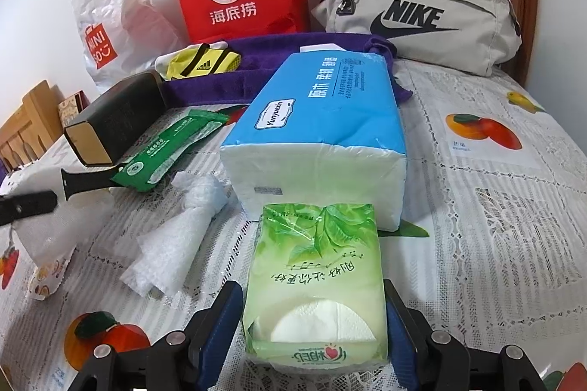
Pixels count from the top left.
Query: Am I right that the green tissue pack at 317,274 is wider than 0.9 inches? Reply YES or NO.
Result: YES
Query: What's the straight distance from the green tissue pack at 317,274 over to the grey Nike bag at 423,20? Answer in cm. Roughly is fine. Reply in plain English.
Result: Between the green tissue pack at 317,274 and the grey Nike bag at 423,20, the distance is 42 centimetres.
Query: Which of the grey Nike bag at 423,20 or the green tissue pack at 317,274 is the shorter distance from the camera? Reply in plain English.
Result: Of the grey Nike bag at 423,20 and the green tissue pack at 317,274, the camera is closer to the green tissue pack.
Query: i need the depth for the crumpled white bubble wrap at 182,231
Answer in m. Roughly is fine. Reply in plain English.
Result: Looking through the camera, the crumpled white bubble wrap at 182,231 is about 0.14 metres away.
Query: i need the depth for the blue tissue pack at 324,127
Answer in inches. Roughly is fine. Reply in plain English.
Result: The blue tissue pack at 324,127 is at a depth of 4 inches.
